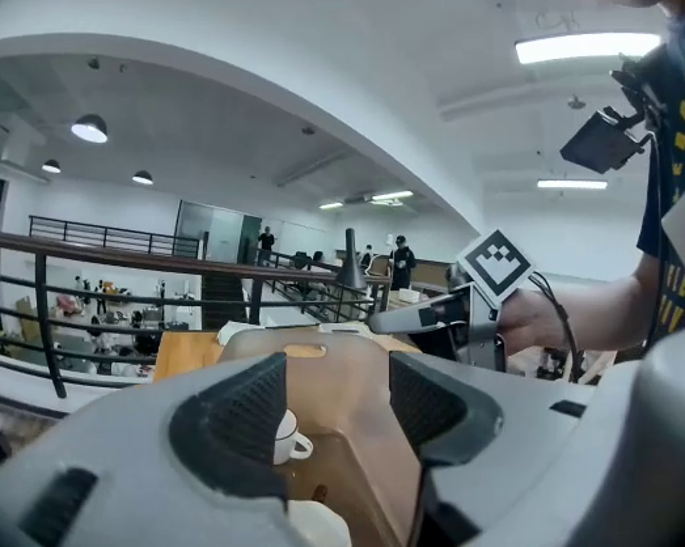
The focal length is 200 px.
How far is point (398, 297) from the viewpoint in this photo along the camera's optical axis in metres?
2.22

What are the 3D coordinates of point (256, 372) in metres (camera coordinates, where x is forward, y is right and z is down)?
(0.068, -0.033, 0.039)

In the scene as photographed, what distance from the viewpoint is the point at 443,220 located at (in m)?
4.69

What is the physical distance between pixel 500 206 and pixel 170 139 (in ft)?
24.93

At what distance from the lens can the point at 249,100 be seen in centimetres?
222.4

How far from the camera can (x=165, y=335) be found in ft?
1.81

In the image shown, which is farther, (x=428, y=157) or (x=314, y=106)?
(x=428, y=157)

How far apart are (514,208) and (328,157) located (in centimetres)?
428.5

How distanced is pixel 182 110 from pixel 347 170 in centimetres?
375.0

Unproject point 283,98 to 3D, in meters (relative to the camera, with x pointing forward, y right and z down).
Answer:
(0.996, -0.388, -1.165)

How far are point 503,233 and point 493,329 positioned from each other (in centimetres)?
9.9

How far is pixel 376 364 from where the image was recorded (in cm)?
34.5

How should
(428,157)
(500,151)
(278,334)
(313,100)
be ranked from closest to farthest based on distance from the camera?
(278,334) → (313,100) → (428,157) → (500,151)

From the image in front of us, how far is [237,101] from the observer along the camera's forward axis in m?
2.22

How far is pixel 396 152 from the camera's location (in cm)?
166.3

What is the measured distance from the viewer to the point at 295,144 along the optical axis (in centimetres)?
355.6

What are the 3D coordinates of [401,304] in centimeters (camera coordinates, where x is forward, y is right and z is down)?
(208.9, 63.6, 33.7)

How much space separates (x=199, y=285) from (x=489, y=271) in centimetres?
465.8

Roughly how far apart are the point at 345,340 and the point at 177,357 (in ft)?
1.74

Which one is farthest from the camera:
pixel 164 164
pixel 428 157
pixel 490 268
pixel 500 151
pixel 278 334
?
pixel 164 164

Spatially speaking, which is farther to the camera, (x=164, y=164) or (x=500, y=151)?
(x=164, y=164)

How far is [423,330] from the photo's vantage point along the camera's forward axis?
8.16 inches
